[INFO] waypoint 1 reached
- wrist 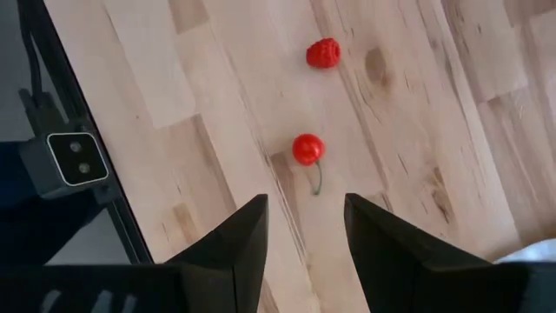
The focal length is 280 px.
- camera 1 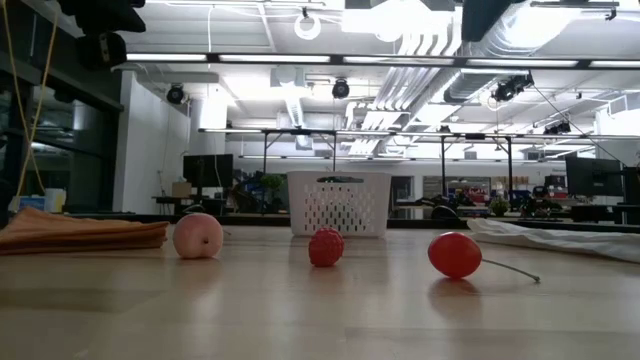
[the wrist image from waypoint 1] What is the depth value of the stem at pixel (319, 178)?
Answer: roughly 9.7 inches
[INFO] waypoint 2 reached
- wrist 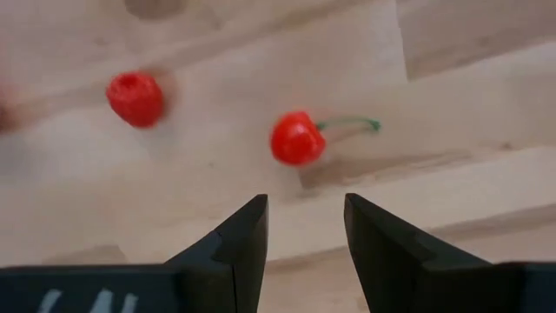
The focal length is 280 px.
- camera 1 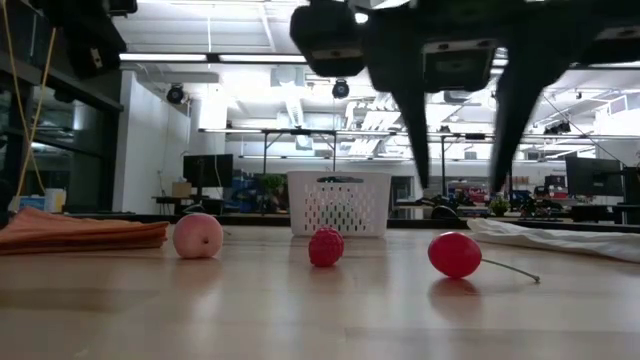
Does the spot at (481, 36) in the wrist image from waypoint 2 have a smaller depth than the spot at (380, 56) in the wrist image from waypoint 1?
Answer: yes
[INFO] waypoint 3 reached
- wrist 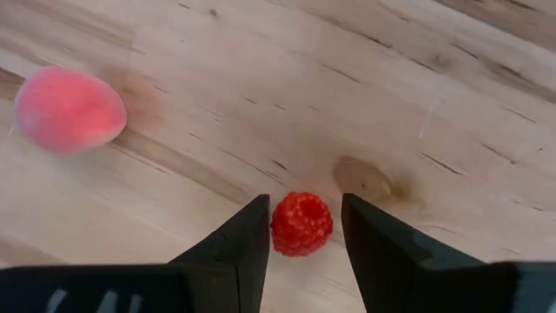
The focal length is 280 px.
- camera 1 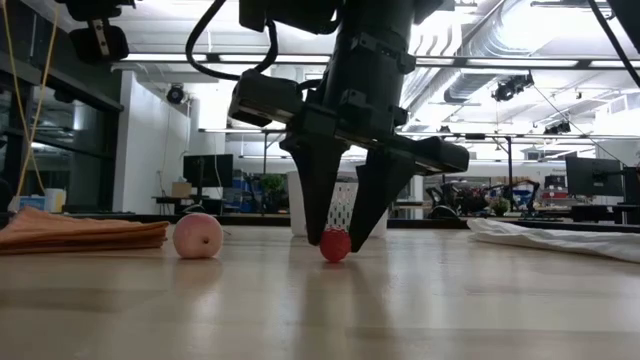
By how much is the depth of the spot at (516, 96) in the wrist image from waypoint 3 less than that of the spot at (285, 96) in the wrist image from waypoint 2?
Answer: 1.8 inches
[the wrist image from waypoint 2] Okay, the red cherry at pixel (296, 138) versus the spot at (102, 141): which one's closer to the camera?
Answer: the red cherry at pixel (296, 138)
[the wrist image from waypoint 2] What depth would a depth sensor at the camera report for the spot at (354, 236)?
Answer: roughly 3.7 inches
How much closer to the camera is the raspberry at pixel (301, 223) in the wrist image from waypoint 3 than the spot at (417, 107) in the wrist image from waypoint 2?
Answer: 1.3 inches
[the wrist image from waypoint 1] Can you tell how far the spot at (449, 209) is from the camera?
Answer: roughly 9.5 inches
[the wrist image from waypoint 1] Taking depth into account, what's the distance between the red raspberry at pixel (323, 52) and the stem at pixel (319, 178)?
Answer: roughly 4.1 inches
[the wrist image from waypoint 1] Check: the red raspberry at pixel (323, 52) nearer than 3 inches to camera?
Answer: no
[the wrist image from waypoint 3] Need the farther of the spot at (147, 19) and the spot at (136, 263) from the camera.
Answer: the spot at (136, 263)
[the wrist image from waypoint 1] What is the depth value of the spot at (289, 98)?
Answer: roughly 9.5 inches
